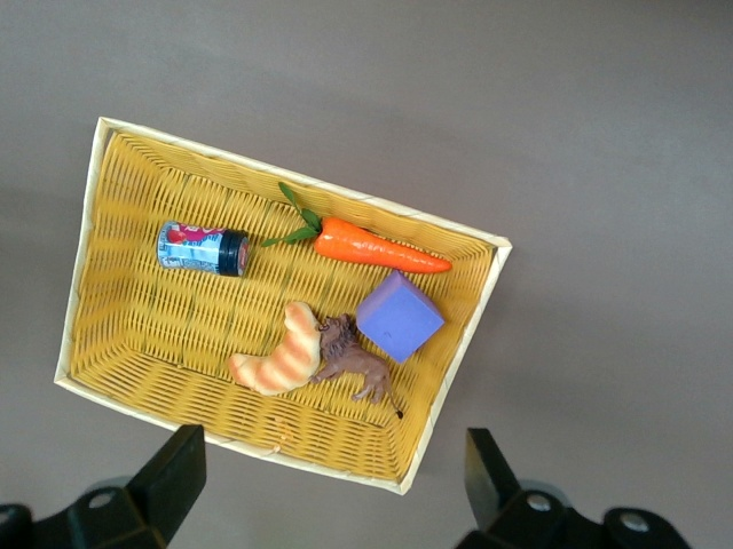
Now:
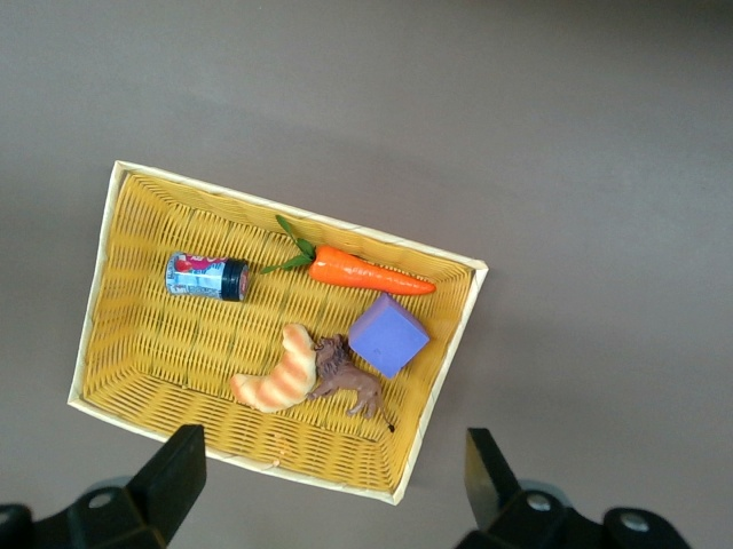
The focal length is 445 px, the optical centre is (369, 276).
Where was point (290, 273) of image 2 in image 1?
[293, 247]
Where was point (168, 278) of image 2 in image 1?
[160, 250]
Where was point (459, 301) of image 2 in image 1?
[478, 281]
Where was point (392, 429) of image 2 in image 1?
[400, 415]
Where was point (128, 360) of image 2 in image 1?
[119, 337]
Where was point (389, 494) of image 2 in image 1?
[396, 483]
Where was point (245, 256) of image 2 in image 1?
[245, 227]
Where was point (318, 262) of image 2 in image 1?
[325, 235]
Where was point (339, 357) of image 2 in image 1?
[345, 338]
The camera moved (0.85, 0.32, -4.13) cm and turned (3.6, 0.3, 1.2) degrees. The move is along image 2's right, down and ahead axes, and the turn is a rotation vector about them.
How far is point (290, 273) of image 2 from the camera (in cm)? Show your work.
In image 1: (293, 247)
Lens distortion: small
Corrected for the turn = (293, 247) rotated by (-3.6, -0.3, -1.2) degrees = (290, 277)
Disparity in y = 277 - 273 = 4 px, too small to triangulate
Depth ≈ 51.3 cm
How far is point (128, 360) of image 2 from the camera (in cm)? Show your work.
In image 1: (119, 337)
Lens distortion: small
Corrected for the turn = (119, 337) rotated by (-3.6, -0.3, -1.2) degrees = (115, 371)
Disparity in x = 115 - 128 = -13 px
Pixels from centre = 115 - 369 = -254 px
Depth = (focal length · move right - pixels from centre · move ahead) / disparity = (445 · 0.85 - (-254) · (-4.13)) / (-13) = (378.25 - 1049.02) / (-13) = -670.77 / (-13) = 51.6 cm
